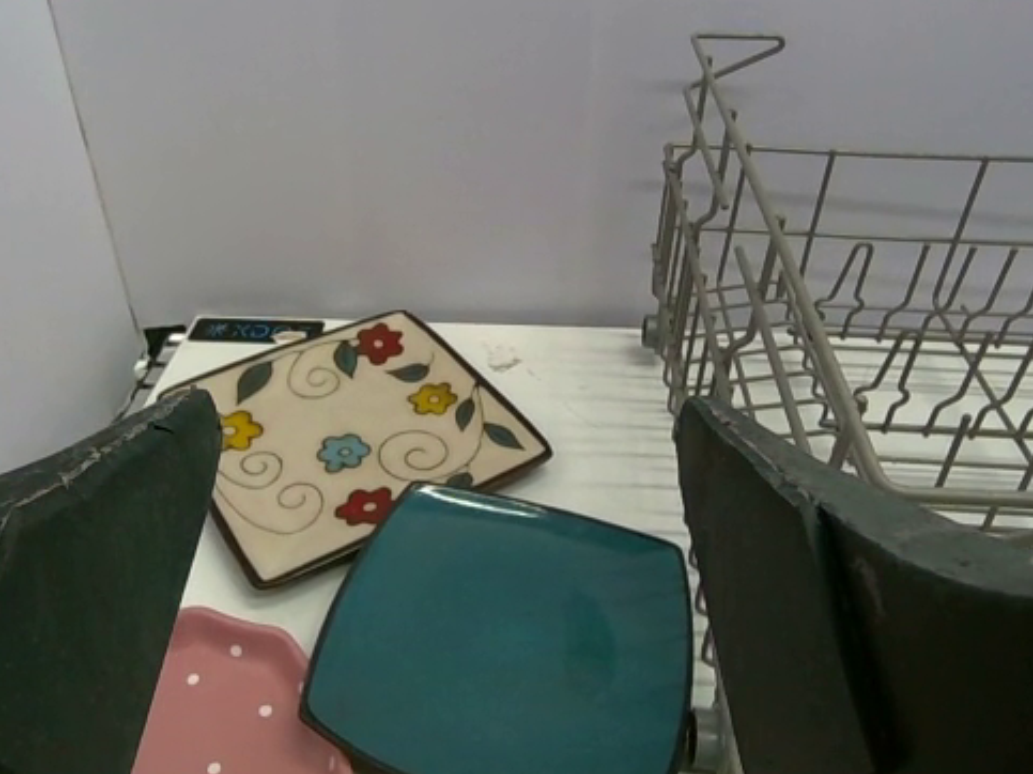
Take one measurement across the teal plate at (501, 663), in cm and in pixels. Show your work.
Physical size ≈ 18.7 cm
Edges: (330, 612), (689, 702)
Size in the image = √((689 − 330)² + (702 − 612)²) = 370 px
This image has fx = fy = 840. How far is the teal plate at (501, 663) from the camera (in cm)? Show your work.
Depth = focal length × physical size ÷ size in the image = 840 × 18.7 ÷ 370 = 42.5 cm
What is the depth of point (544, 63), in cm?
59.4
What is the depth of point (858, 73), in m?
0.58
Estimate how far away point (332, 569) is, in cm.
49.5
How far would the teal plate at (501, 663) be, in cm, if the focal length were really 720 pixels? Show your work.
Depth = focal length × physical size ÷ size in the image = 720 × 18.7 ÷ 370 = 36.4 cm
